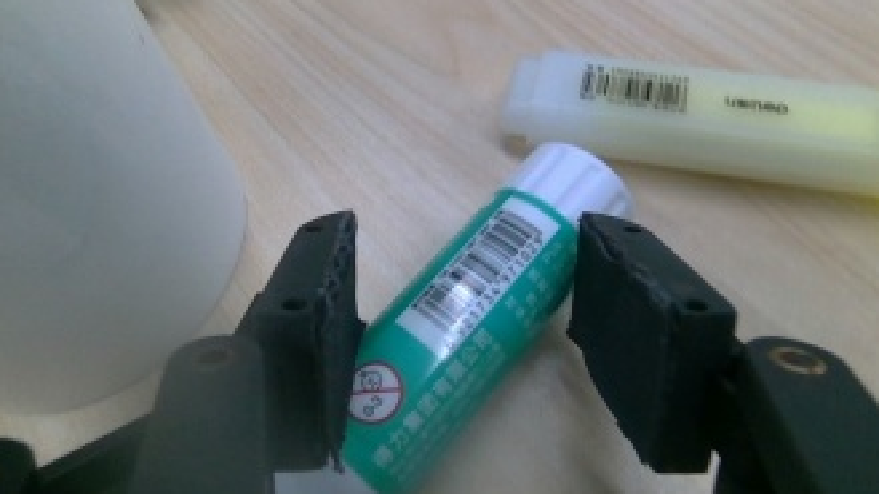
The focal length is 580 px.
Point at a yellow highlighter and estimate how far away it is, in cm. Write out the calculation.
Location: (744, 126)
Edges: (739, 178), (751, 77)
Size in the image = sqrt((751 - 739)^2 + (178 - 77)^2) = 102 px
Real size ≈ 2.3 cm
Depth = focal length * real size / size in the image = 580 * 2.3 / 102 = 13.1 cm
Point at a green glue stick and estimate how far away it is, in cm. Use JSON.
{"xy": [471, 316], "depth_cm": 10.5}
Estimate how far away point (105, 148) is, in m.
0.090
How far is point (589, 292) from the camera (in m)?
0.091
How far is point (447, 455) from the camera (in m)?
0.112
